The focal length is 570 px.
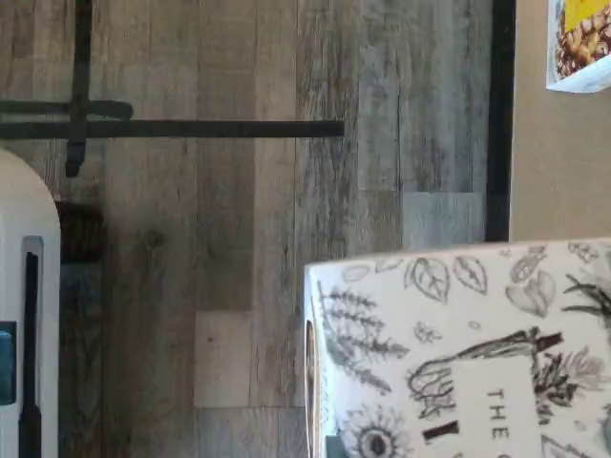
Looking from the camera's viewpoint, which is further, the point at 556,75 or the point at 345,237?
the point at 345,237

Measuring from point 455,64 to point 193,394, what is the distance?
481 millimetres

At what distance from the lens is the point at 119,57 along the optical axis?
646 mm

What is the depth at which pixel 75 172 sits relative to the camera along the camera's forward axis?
0.643m

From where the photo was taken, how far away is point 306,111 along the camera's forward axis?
65.9 cm

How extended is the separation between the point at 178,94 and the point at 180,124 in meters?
0.033

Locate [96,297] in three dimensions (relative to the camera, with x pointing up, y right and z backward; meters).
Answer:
(-0.064, -0.241, -0.643)

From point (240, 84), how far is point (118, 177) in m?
0.172

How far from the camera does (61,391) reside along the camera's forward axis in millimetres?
638

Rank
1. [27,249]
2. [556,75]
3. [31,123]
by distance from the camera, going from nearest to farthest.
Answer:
[27,249] < [556,75] < [31,123]

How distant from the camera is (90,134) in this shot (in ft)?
2.114

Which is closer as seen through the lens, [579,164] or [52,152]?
[579,164]

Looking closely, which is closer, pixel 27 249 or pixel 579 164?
pixel 27 249

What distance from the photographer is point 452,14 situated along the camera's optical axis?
2.199 ft

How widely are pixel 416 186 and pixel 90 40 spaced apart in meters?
0.401

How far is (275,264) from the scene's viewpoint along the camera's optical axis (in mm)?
655

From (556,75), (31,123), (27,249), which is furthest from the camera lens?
(31,123)

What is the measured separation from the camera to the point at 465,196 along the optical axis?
669 mm

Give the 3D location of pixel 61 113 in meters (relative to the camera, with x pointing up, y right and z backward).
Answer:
(0.140, -0.279, -0.643)

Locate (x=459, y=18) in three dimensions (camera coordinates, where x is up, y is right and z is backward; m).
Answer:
(0.255, 0.169, -0.671)

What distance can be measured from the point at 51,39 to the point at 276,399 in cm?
47.3

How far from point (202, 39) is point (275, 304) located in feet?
1.018

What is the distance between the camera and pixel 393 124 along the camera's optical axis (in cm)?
66.5
